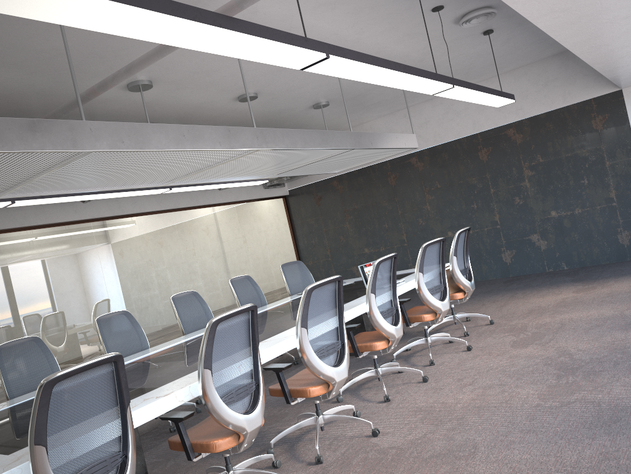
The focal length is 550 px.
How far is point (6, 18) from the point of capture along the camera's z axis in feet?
12.1

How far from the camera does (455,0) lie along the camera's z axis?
5236 millimetres

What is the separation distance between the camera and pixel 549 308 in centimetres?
645

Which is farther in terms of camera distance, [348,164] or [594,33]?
[348,164]

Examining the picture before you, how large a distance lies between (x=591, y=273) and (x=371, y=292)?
16.4 feet

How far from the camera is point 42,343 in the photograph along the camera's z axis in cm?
489

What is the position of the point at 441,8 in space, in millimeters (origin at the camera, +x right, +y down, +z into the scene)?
(1228, -2225, 5327)

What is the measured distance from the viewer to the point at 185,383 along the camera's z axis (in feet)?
11.1

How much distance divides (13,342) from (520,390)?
422 centimetres

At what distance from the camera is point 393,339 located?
4.68 m

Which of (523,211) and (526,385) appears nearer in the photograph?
(526,385)

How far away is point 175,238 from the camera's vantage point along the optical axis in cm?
936

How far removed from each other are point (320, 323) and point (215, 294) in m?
6.28

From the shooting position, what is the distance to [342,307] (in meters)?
3.94

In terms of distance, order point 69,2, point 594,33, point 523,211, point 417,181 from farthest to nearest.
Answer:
point 417,181, point 523,211, point 594,33, point 69,2

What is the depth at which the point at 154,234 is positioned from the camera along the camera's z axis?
9.02 metres

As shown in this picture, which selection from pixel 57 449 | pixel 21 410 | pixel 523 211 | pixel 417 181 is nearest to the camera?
pixel 57 449

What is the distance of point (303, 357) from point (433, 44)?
4433 millimetres

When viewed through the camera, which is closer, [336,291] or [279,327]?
[336,291]

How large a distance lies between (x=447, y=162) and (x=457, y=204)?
0.77 meters

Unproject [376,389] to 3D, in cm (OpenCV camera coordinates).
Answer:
(54, 136, 489)

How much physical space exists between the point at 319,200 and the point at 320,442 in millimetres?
7848

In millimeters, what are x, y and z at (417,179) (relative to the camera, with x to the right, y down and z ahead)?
(1893, -1058, 10146)
